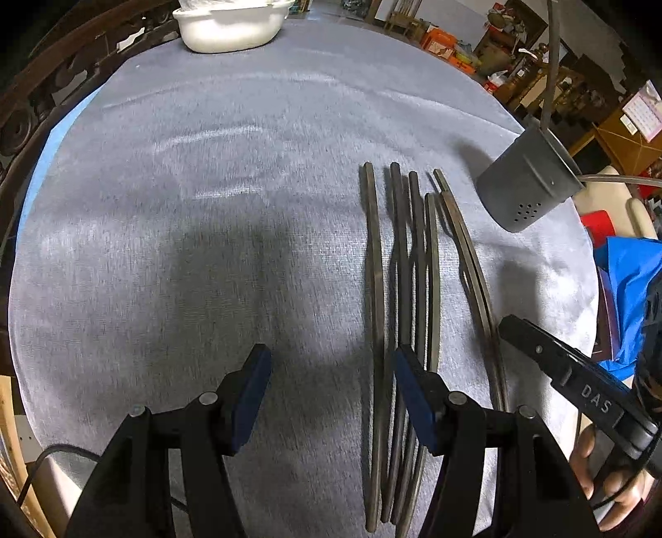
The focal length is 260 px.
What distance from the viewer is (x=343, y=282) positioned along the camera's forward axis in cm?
14.7

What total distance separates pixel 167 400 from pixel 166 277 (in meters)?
0.07

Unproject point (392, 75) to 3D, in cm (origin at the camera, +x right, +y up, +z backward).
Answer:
(9.1, 30.5, -27.0)

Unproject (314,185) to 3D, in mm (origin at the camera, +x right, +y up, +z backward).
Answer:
(-10, 68, -165)

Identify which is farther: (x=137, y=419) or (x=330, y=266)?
(x=330, y=266)

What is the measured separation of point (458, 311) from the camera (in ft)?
0.52

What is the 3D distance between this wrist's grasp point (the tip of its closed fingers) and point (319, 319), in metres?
0.02

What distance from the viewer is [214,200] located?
144 millimetres

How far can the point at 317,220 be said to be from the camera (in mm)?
156

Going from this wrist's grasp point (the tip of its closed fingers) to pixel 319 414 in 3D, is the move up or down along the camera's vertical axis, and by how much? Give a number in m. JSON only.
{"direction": "down", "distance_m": 0.032}

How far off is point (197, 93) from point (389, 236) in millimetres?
236

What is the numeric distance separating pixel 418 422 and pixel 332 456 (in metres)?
0.06

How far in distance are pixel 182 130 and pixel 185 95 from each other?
0.222ft

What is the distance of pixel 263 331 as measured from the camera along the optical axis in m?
0.13

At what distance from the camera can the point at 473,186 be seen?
0.21 m

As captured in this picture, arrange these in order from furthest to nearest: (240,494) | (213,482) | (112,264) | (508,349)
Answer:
(508,349) > (112,264) > (240,494) > (213,482)

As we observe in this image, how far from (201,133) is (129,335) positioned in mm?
159

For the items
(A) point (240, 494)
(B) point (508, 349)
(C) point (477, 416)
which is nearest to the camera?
(C) point (477, 416)

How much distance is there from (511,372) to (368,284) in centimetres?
14.0

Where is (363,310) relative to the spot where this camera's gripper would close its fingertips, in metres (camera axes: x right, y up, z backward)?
(0.020, 0.020, -0.013)

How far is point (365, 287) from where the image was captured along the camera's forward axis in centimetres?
14.9

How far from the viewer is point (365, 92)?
23.0cm

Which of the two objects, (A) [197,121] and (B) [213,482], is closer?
(B) [213,482]

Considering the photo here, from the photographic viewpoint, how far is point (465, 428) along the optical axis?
60 mm

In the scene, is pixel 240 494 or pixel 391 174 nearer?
pixel 240 494

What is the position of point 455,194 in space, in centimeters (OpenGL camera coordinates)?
(11.4, 8.2, -20.1)

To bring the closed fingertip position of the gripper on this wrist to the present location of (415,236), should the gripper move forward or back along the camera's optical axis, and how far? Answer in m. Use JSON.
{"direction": "forward", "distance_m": 0.032}
